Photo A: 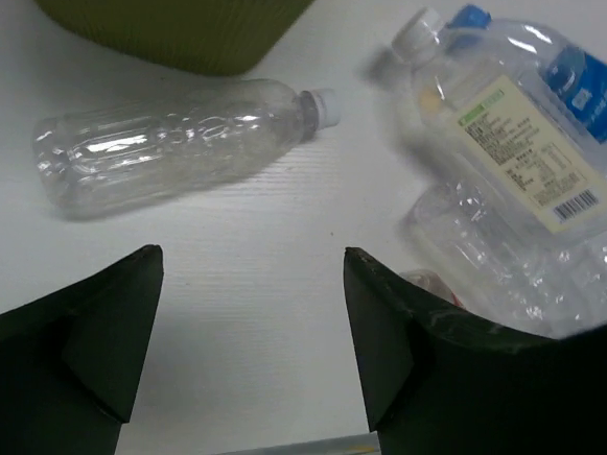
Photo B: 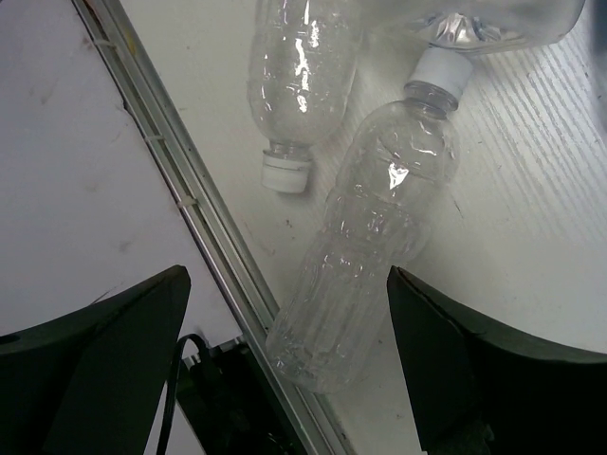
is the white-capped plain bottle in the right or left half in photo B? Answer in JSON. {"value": "right"}
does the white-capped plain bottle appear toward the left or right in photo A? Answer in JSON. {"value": "left"}
